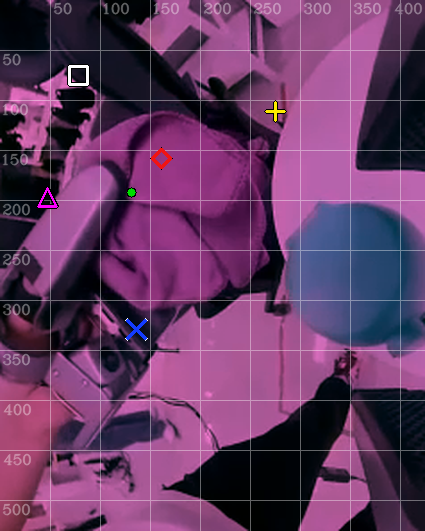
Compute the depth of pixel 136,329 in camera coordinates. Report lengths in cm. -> 19.2 cm.
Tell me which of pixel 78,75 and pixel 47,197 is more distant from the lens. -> Pixel 47,197.
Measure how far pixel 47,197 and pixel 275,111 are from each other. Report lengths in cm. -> 177.0 cm.
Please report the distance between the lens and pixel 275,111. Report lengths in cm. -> 133.4 cm.
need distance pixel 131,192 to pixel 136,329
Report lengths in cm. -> 10.1 cm.
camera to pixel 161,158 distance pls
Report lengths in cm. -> 13.8 cm.
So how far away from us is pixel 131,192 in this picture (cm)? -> 14.0 cm.
